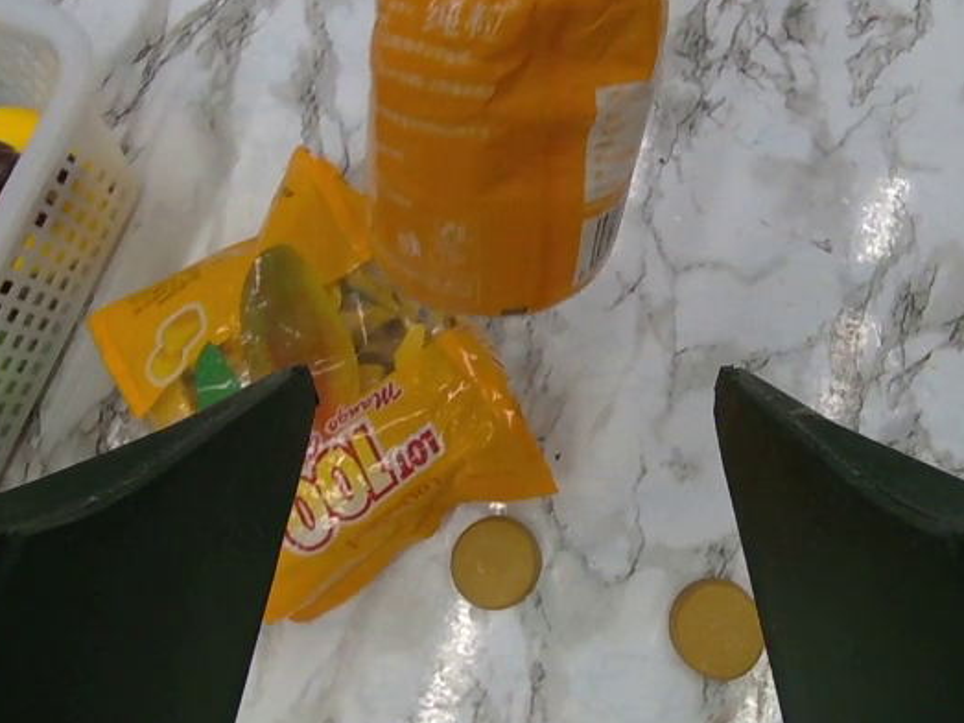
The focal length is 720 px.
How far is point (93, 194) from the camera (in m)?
0.341
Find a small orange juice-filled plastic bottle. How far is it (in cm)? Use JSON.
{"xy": [522, 8], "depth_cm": 11.5}
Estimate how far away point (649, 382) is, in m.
0.346
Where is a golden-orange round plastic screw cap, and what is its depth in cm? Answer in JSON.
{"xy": [714, 628], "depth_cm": 30.6}
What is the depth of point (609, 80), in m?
0.132
